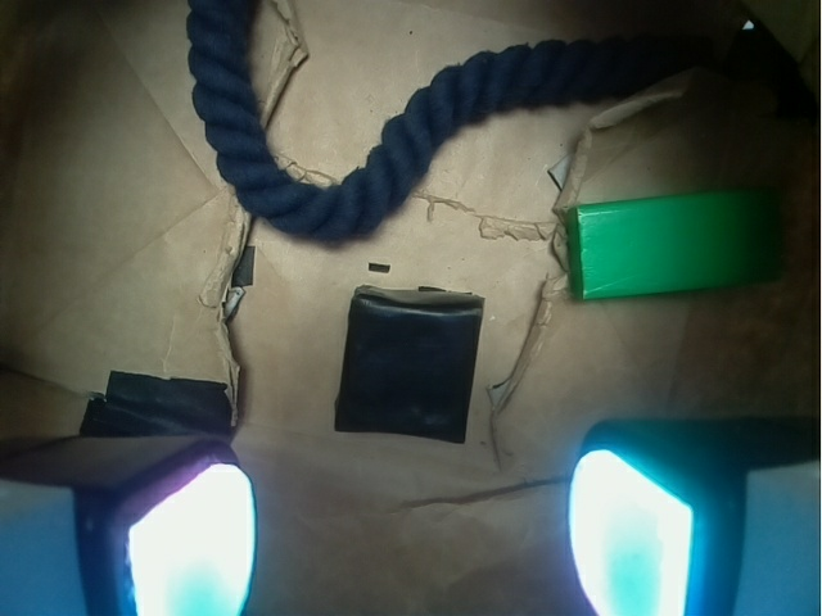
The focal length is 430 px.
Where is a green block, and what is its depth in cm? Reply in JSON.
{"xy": [681, 243], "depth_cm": 12.3}
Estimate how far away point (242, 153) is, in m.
0.123
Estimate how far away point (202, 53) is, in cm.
11.9
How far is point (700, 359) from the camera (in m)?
0.143
